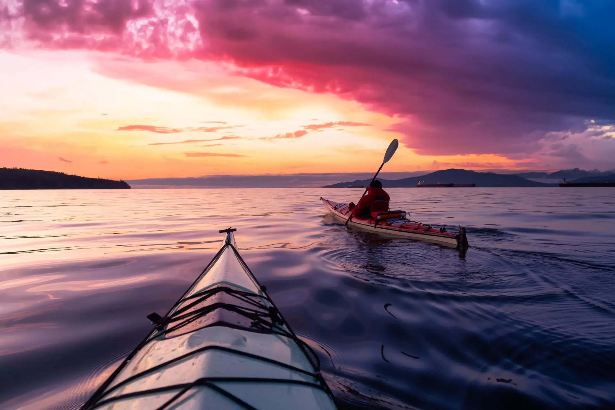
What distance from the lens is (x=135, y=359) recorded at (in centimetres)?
250

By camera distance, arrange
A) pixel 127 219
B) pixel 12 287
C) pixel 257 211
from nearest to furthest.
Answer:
pixel 12 287
pixel 127 219
pixel 257 211

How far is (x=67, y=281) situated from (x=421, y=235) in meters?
9.23

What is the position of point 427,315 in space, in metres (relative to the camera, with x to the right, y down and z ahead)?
(1.75, 1.61, 4.64)

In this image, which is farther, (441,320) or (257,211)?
(257,211)

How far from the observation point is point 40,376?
3.18 metres

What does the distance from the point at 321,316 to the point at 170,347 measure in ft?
8.69

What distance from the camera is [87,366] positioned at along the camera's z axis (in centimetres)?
335

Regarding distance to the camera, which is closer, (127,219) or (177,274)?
(177,274)

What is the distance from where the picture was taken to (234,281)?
3.88m

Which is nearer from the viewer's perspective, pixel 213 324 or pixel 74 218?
pixel 213 324

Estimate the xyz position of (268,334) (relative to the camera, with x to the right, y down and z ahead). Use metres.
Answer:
(-0.34, 1.11, 2.73)

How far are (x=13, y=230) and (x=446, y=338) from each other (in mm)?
18027

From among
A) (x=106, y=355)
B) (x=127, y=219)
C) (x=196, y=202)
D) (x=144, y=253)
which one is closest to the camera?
(x=106, y=355)

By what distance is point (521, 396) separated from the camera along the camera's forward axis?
2.82 m

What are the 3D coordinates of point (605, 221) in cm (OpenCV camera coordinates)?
(1393, 79, 1493)

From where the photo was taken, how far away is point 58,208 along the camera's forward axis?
2758cm

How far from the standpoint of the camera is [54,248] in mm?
9836

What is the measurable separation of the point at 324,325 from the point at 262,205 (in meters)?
26.3

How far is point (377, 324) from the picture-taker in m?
4.36

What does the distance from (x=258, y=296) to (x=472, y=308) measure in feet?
11.1

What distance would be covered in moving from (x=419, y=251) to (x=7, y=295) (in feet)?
29.7

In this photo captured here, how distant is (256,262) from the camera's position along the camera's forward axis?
798cm
